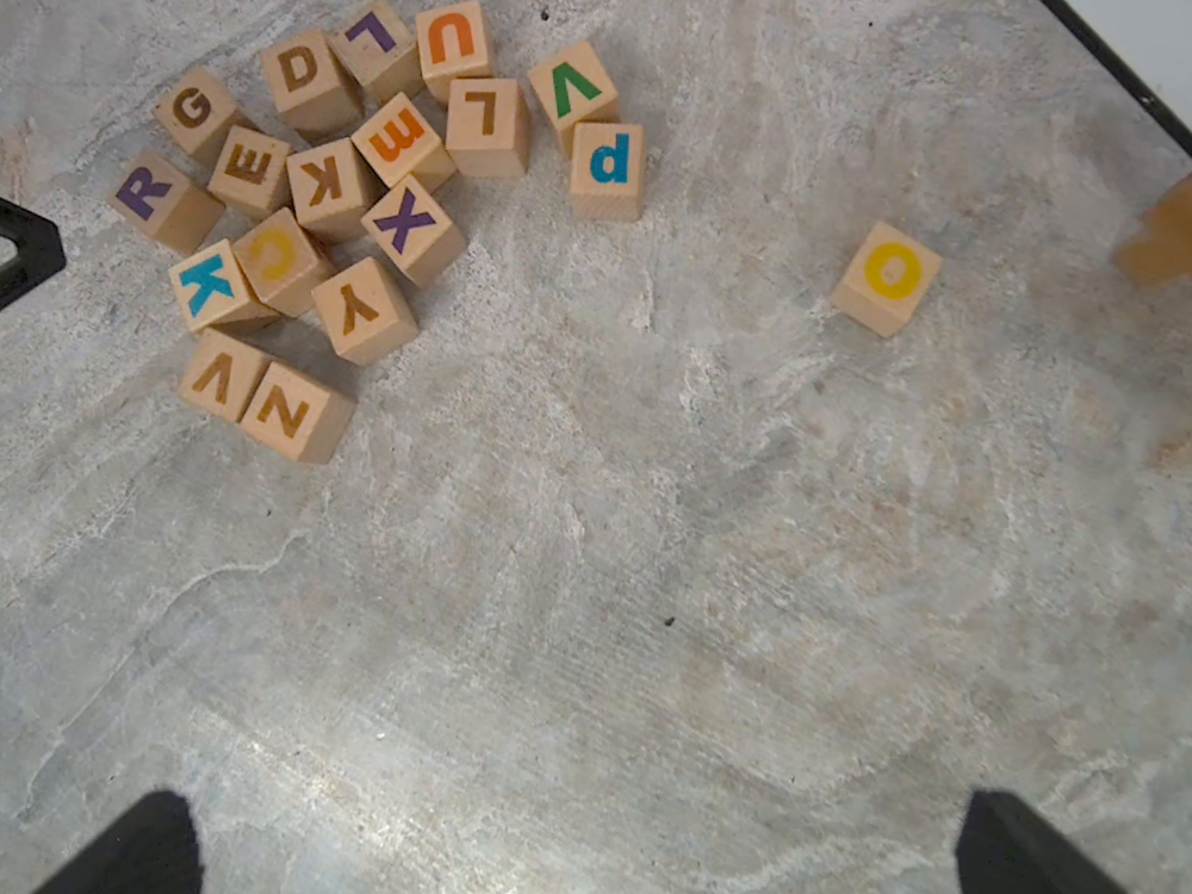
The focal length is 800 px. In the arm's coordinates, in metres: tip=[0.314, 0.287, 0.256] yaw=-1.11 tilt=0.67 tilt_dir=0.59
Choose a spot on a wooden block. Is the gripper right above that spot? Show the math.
Wooden block: pixel (893, 269)
Spot straight below the gripper: (656, 634)
Offset right in the picture ≈ 0.095 m
Offset up in the picture ≈ 0.133 m
Picture right, in the arm's axes = (cos(yaw), sin(yaw)) = (cos(-1.11), sin(-1.11)) = (0.445, -0.896)
Picture up, in the arm's axes = (-sin(yaw), cos(yaw)) = (0.896, 0.445)
Move = offset right · picture right + offset up · picture up = 0.095 · (0.445, -0.896) + 0.133 · (0.896, 0.445) = (0.161, -0.026) m
Goal = tip + move = (0.314, 0.287) + (0.161, -0.026) = (0.475, 0.261) m
Distance to move = √(0.161² + (-0.026)²) = 0.163 m
Lined up (within 0.02 m)? 0.163 ≥ 0.02, so no
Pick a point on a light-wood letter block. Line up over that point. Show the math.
Light-wood letter block: pixel (360, 304)
Spot straight below the gripper: (656, 634)
Offset right in the picture ≈ -0.120 m
Offset up in the picture ≈ 0.124 m
Picture right, in the arm's axes = (cos(yaw), sin(yaw)) = (cos(-1.11), sin(-1.11)) = (0.445, -0.896)
Picture up, in the arm's axes = (-sin(yaw), cos(yaw)) = (0.896, 0.445)
Move = offset right · picture right + offset up · picture up = -0.120 · (0.445, -0.896) + 0.124 · (0.896, 0.445) = (0.058, 0.163) m
Goal = tip + move = (0.314, 0.287) + (0.058, 0.163) = (0.372, 0.450) m
Distance to move = √(0.058² + 0.163²) = 0.173 m
Lined up before the move (within 0.02 m)? 0.173 ≥ 0.02, so no
